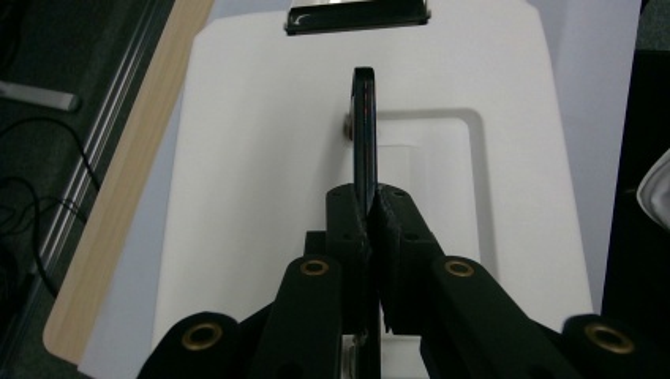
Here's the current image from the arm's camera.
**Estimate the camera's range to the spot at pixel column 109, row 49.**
The depth is 1405mm.

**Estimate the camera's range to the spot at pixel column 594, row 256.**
The depth is 319mm.

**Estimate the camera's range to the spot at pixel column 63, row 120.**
The depth is 1374mm.

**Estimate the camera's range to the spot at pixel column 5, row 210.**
The depth is 1337mm.

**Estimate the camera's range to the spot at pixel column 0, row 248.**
The depth is 1301mm.

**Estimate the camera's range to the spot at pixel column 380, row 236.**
The depth is 96mm.

